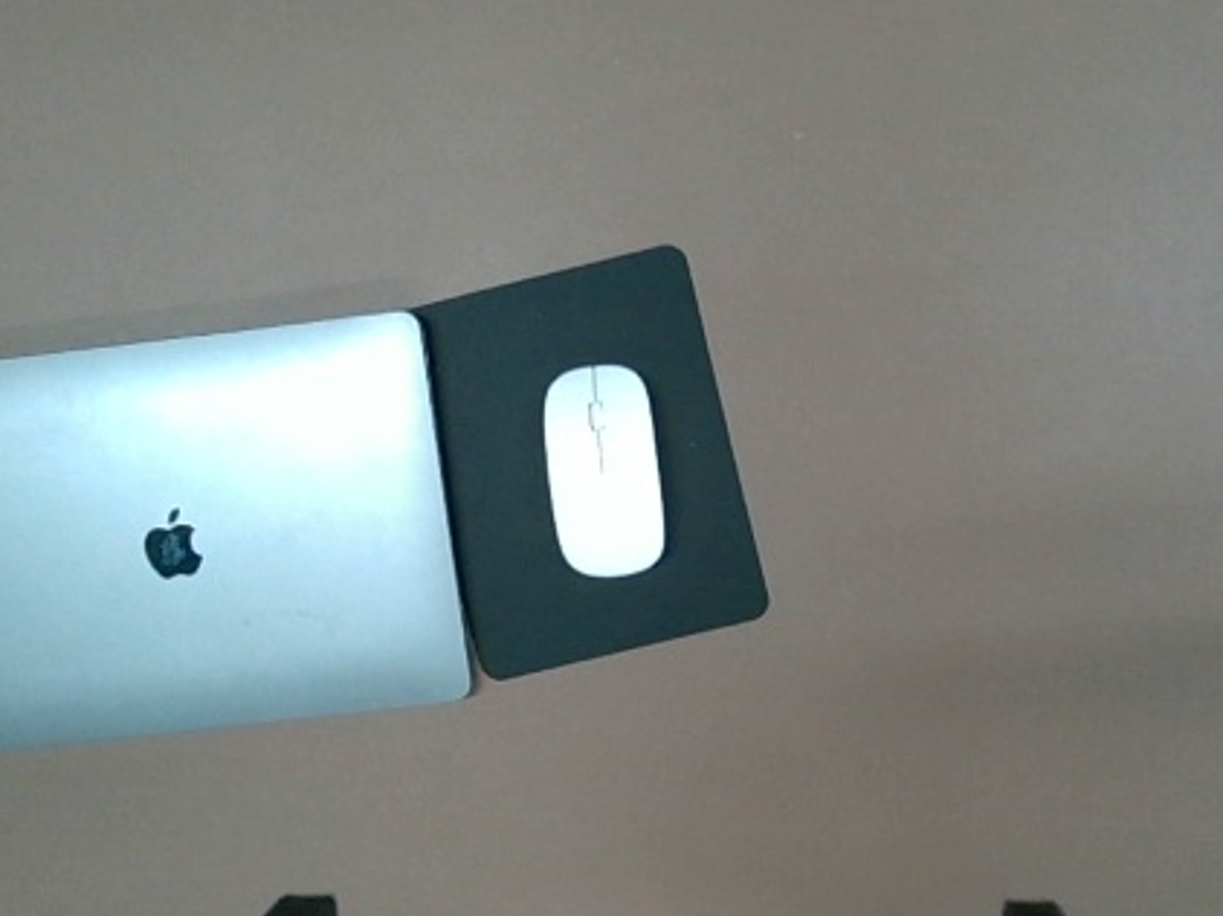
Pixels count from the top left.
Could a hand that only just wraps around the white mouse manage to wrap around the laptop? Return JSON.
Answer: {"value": "no"}
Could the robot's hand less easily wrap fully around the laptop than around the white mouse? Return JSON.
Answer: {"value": "yes"}
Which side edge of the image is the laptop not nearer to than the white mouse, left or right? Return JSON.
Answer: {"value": "right"}
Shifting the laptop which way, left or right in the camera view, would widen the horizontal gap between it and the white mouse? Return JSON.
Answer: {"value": "left"}
